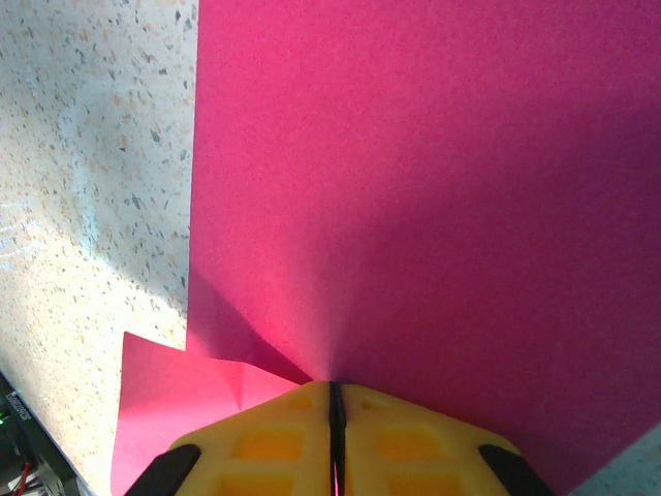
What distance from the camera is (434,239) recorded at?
0.067 m

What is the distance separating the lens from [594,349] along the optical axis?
57 millimetres

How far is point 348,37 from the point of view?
2.58 inches

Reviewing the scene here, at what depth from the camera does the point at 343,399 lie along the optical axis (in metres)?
0.078

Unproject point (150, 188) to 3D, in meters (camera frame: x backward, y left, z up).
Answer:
(-0.118, 0.053, 0.019)

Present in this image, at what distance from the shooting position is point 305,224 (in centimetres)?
8.3

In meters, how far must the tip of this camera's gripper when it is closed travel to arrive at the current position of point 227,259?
0.044

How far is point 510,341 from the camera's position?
0.064 meters

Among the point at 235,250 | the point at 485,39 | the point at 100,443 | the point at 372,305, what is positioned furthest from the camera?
the point at 100,443

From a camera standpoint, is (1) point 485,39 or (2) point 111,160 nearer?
(1) point 485,39

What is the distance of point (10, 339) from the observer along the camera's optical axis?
32.0cm

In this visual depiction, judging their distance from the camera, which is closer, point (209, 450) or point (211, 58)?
point (209, 450)

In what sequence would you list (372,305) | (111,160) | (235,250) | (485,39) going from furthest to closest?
1. (111,160)
2. (235,250)
3. (372,305)
4. (485,39)

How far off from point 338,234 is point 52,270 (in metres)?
0.187

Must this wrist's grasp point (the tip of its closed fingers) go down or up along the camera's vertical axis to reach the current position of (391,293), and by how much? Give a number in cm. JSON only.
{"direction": "up", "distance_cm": 2.7}

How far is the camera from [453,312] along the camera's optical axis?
68 millimetres

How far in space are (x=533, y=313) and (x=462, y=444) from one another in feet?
0.074

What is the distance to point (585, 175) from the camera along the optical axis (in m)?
0.051

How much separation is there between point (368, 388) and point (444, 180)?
0.151ft

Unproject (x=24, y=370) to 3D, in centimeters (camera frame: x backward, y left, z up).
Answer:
(-32.2, 24.8, -9.5)

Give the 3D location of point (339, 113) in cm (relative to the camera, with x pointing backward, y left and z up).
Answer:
(-7.1, -0.1, 2.4)

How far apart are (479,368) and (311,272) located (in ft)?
0.123

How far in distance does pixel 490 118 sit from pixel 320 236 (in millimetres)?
38

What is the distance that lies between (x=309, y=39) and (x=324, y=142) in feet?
0.058

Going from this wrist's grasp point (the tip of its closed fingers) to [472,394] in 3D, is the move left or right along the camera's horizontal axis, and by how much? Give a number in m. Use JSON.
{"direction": "right", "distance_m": 0.023}

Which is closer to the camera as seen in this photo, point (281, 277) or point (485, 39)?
point (485, 39)

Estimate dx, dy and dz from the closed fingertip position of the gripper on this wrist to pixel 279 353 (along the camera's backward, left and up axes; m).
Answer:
(-0.008, 0.014, 0.009)
